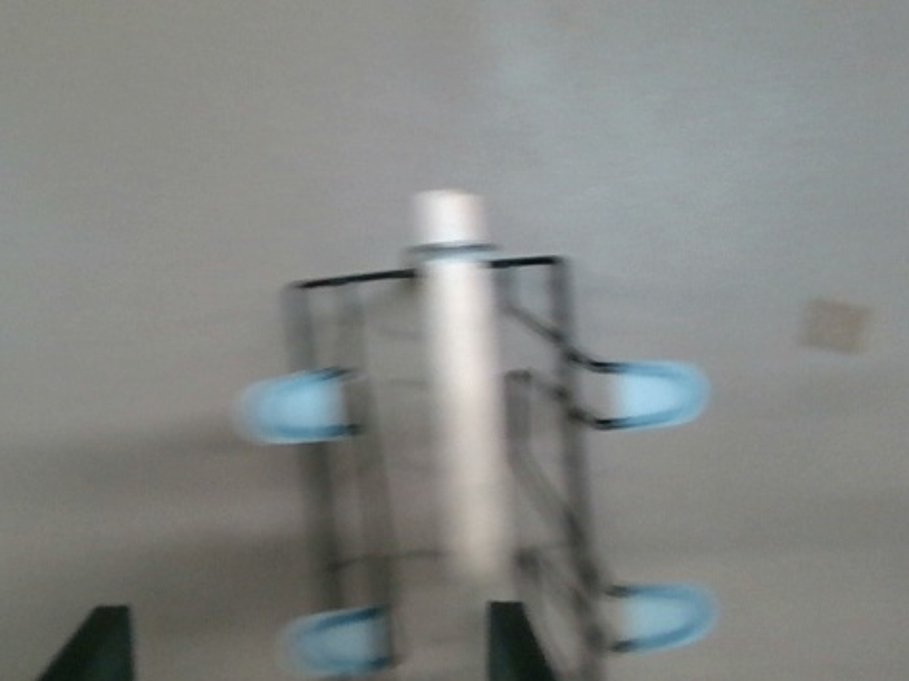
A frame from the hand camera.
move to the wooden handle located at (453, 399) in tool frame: 2 inches to the right / 2 inches up / 3 inches forward.
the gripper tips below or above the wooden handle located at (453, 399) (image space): Below.
